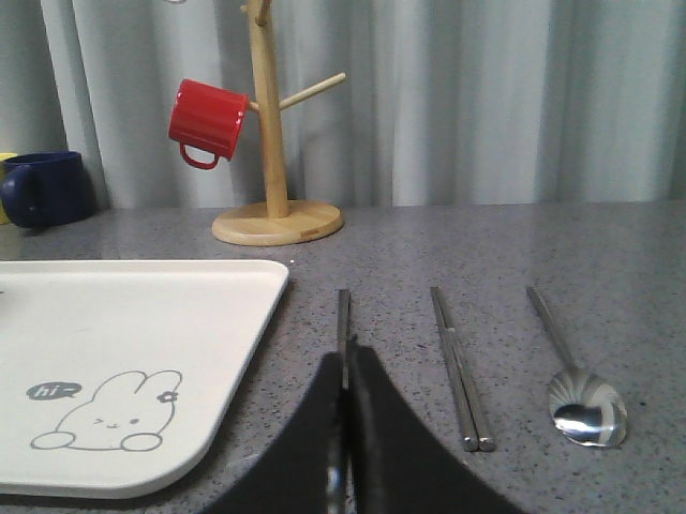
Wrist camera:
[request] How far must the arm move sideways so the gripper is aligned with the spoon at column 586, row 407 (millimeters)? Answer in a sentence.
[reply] The left/right displacement of the spoon at column 586, row 407 relative to the tool tip is 124 mm right.
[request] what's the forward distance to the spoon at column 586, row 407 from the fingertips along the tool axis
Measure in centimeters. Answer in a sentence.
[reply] To be level with the spoon at column 586, row 407, the gripper must still advance 13 cm.
